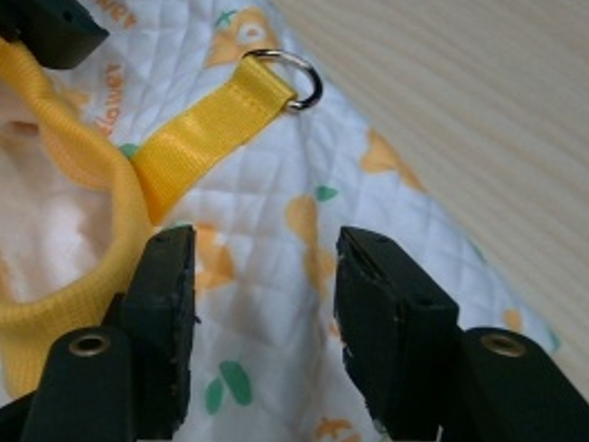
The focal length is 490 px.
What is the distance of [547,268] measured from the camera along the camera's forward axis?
18.4 centimetres

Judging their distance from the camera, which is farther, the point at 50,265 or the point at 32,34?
the point at 50,265

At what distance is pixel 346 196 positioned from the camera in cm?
14.8

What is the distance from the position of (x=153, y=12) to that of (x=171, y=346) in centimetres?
13.8

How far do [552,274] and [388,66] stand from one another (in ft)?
0.350

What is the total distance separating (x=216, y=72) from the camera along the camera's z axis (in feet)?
0.474

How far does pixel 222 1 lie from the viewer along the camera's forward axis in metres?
0.159

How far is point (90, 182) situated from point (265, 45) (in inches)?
2.67

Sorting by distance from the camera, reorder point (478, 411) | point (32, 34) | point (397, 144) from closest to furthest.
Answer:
1. point (478, 411)
2. point (32, 34)
3. point (397, 144)

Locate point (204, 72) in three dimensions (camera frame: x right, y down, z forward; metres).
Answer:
(-0.028, -0.045, 0.147)

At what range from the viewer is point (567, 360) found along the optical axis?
0.169m

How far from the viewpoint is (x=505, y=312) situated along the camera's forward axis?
0.476ft

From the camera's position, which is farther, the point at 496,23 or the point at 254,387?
the point at 496,23

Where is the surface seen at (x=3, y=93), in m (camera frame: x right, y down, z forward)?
(-0.089, -0.039, 0.138)

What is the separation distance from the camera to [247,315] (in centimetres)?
11.2

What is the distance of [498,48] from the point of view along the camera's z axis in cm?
23.5

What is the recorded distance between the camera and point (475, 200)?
0.194 m

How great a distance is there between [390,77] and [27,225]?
159 millimetres

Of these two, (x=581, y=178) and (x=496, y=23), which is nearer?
(x=581, y=178)

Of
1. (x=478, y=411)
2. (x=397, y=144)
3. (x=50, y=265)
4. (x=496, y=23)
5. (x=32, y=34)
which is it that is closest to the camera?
(x=478, y=411)

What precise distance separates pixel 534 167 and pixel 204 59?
0.442 feet

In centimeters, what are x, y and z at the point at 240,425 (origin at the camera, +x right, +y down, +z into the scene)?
(-1.2, 4.6, 10.7)
